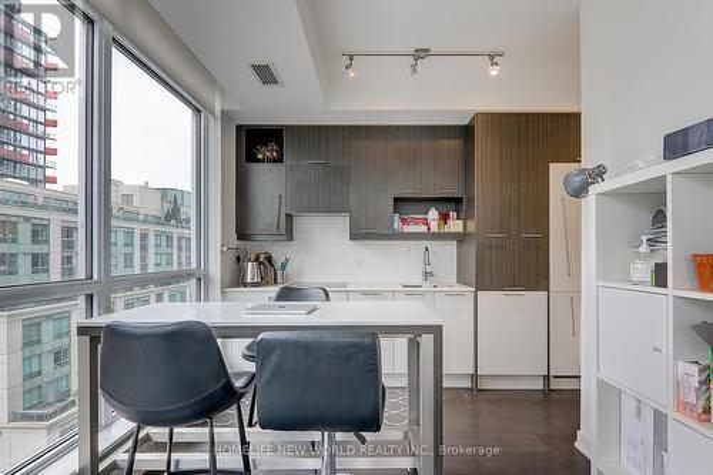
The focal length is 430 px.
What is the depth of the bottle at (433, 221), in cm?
445.7
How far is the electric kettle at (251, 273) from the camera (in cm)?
431.2
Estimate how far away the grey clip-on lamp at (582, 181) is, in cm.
236.5
